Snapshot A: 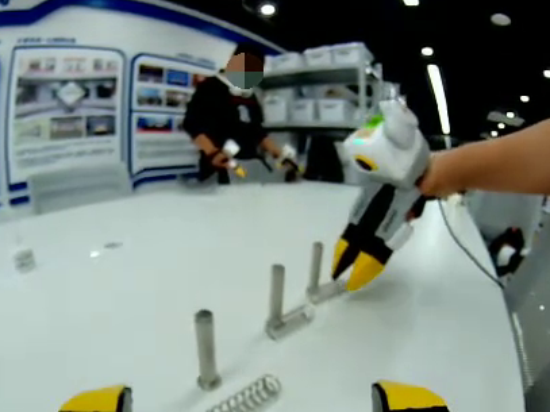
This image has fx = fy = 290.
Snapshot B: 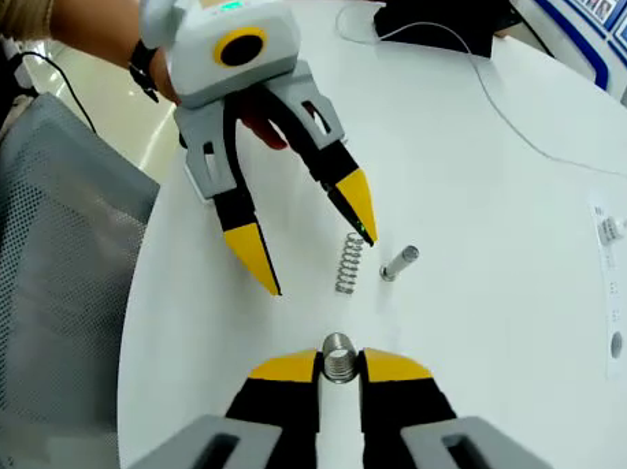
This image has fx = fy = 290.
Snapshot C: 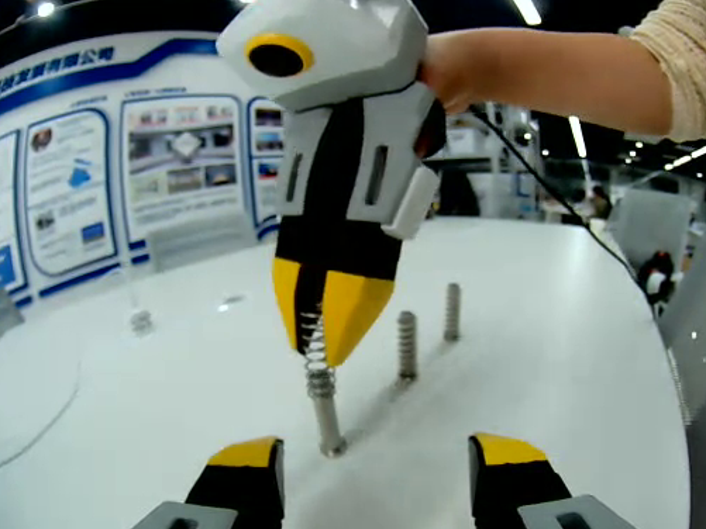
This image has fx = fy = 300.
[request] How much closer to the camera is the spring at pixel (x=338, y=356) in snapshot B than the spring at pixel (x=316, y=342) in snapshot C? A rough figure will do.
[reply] 0.03 metres
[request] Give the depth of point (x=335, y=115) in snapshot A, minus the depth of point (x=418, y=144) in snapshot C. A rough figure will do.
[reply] 2.34 metres
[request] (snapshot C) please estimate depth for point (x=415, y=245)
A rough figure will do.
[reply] Around 0.83 metres
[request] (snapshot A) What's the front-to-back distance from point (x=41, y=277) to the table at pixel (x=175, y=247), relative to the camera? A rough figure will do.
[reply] Around 0.16 metres
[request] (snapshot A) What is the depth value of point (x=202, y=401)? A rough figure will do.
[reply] Around 0.15 metres
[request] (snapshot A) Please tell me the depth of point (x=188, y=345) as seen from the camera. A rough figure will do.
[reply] Around 0.21 metres
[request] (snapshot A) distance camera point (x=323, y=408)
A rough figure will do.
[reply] Around 0.15 metres
